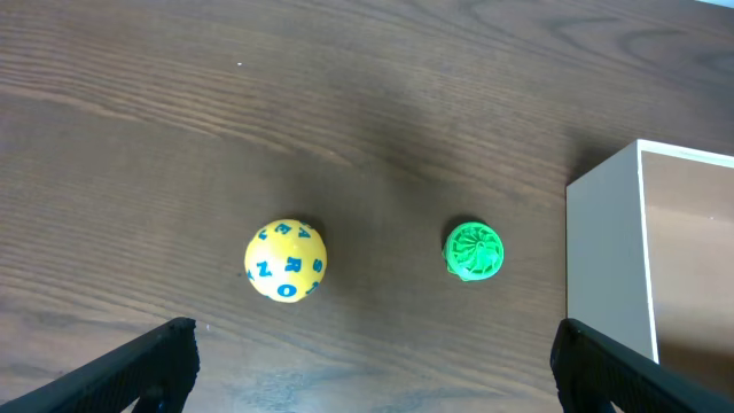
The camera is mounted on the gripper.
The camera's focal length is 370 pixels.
> How far does the arm still need to advance before the fingertips are even with the green disc, in millimetres?
207 millimetres.
> Give the horizontal offset in the image from the fingertips to the green disc. Measure in millimetres.
Right 90 millimetres.
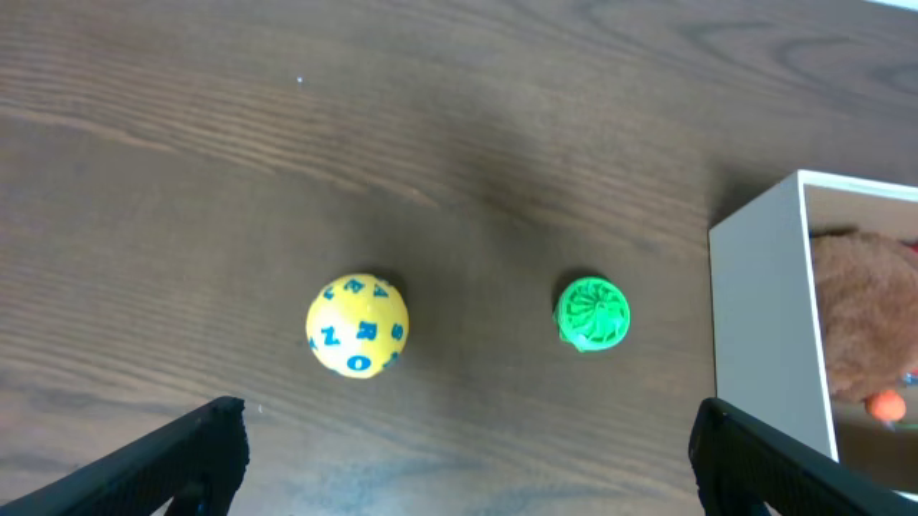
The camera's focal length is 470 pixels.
> How far does the arm still need to advance before the fingertips are even with the brown plush toy, in millimetres?
197 millimetres.
> Give the horizontal offset in the image from the fingertips to the green disc. Measure in millimetres.
Right 90 millimetres.
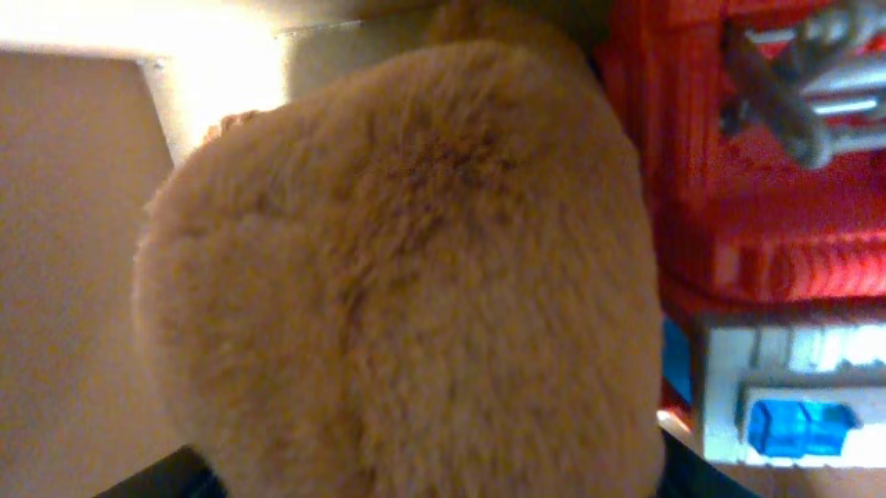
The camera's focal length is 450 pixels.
> Give the horizontal offset in the image from the fingertips to the brown plush toy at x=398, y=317. Measure in millimetres.
Left 5 millimetres.
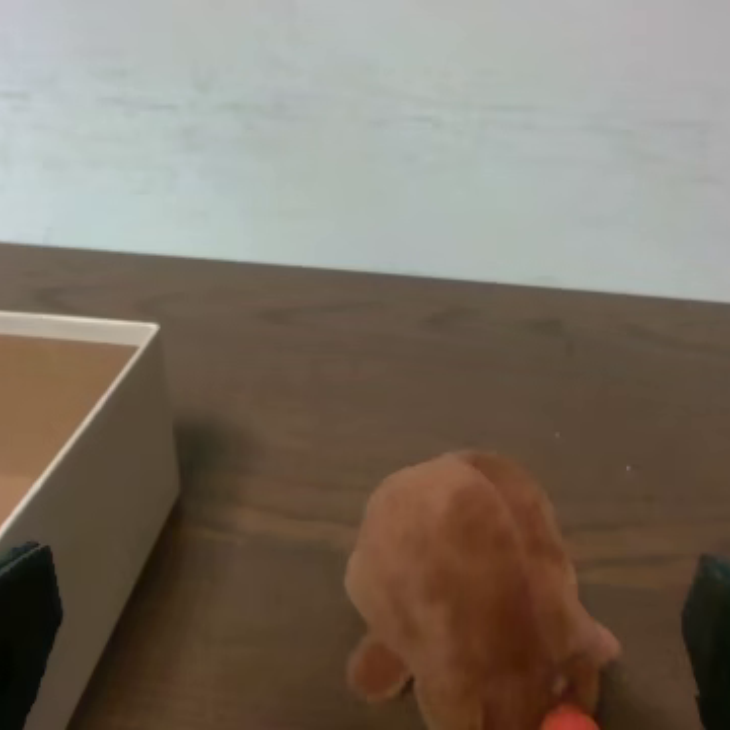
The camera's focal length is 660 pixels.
> Give the horizontal offset in the image from the fingertips to the brown plush toy. Measure in millimetres.
Right 32 millimetres.
